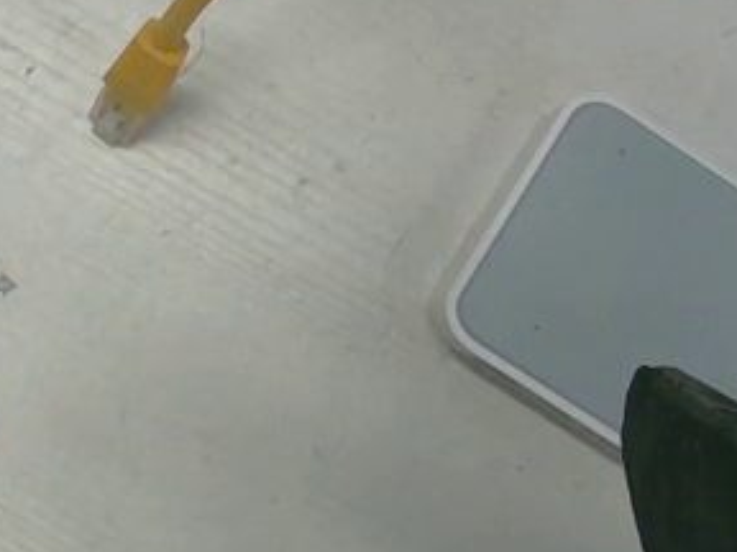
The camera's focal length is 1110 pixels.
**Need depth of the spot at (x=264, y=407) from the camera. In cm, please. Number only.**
27.1

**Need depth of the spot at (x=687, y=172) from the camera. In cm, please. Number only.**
26.4

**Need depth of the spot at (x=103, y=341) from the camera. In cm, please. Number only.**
26.6

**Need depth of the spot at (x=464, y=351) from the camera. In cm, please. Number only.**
27.8

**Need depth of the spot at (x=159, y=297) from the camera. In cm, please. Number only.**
26.9

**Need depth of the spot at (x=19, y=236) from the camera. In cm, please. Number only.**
26.4

